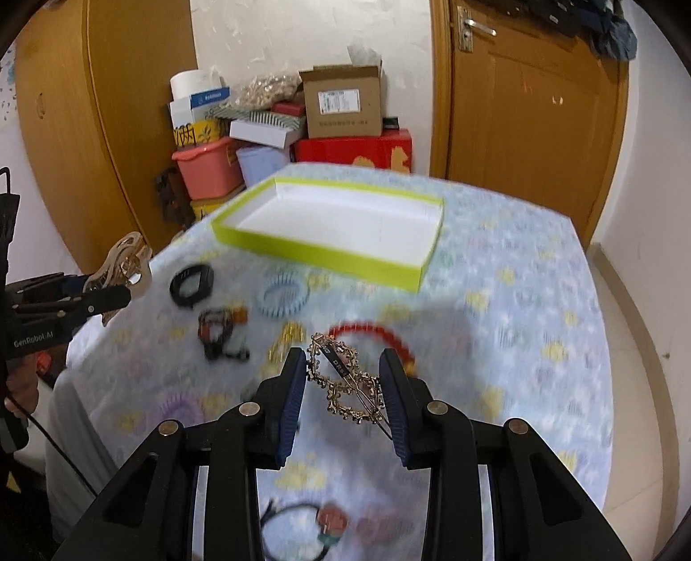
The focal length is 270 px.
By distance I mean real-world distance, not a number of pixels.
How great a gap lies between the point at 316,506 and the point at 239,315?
7.03 inches

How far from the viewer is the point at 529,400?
16.4cm

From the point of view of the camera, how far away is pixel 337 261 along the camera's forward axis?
0.275m

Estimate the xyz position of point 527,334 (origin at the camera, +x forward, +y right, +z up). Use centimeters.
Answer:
(20.9, 16.8, -4.9)

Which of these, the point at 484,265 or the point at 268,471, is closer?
the point at 268,471

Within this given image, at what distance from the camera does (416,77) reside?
751 mm

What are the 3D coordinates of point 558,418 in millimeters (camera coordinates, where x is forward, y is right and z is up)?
(146, 169, -107)

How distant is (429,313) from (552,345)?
128 millimetres

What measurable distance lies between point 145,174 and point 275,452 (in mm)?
998

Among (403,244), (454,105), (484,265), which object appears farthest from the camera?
(454,105)

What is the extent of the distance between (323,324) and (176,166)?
95.2 centimetres

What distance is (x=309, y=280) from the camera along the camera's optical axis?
0.920 ft

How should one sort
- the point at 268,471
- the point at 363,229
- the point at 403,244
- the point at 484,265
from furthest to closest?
the point at 363,229, the point at 403,244, the point at 484,265, the point at 268,471

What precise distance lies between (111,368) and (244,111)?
2.690 ft

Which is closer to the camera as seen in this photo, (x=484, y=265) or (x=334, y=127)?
(x=484, y=265)

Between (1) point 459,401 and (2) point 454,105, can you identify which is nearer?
(1) point 459,401

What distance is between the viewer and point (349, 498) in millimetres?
131

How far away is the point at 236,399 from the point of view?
0.186 meters

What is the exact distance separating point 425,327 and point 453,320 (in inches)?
1.10

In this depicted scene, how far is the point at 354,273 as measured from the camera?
27.5 centimetres

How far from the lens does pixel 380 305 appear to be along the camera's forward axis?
249 mm

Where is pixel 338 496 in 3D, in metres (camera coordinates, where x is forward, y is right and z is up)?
(0.132, -0.004, -0.134)

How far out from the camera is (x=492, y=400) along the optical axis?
170mm
